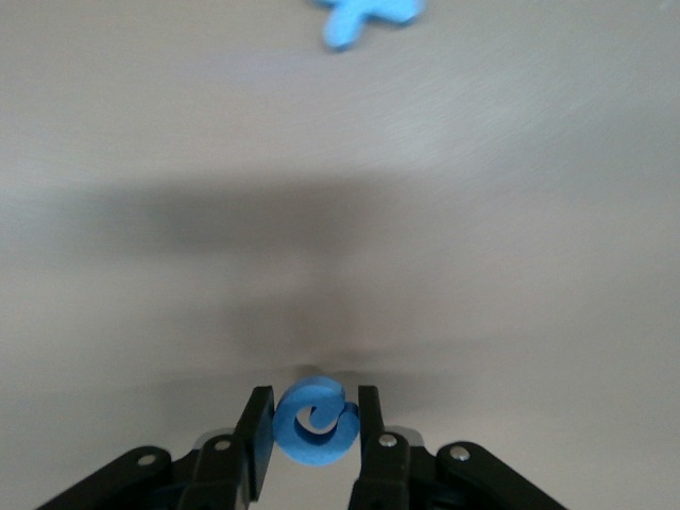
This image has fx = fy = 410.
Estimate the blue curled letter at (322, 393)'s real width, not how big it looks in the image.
About 3.1 cm.
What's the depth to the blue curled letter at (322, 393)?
I'd say 14.6 cm.
